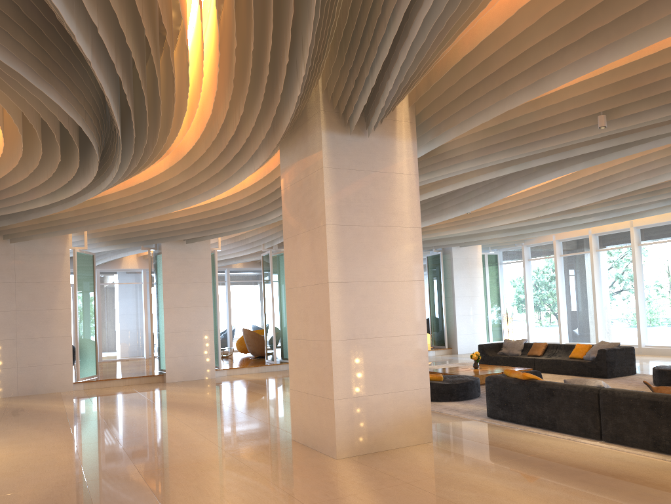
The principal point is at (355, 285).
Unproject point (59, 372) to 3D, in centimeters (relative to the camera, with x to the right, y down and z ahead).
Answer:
(-698, 205, 1371)

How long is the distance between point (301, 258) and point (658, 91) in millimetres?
4240

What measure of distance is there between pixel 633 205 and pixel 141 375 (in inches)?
494

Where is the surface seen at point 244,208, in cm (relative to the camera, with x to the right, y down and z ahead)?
(-228, -158, 1194)

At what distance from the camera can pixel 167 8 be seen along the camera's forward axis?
4.78 m

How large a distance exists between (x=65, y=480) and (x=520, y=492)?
4.43 meters

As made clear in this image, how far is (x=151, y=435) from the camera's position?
26.1 ft

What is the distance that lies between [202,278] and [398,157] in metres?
9.61

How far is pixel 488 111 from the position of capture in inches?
242

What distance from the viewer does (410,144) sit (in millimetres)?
6854

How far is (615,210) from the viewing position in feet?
45.0

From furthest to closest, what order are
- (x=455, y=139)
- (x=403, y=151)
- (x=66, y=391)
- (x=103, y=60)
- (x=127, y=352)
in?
(x=127, y=352), (x=66, y=391), (x=455, y=139), (x=403, y=151), (x=103, y=60)

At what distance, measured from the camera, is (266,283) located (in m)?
16.9

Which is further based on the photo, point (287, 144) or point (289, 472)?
point (287, 144)

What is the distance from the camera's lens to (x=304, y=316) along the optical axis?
682 cm

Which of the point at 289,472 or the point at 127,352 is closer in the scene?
the point at 289,472

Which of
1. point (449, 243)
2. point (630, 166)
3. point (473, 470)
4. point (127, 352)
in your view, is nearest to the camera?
point (473, 470)

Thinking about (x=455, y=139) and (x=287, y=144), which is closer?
(x=287, y=144)

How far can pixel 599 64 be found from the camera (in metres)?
4.91

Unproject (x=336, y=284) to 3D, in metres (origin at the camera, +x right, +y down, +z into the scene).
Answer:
(-0.21, -0.01, 6.27)

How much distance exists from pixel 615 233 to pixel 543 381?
11.3 metres

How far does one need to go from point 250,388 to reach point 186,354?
9.86 ft

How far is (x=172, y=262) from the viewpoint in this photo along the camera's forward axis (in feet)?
48.6
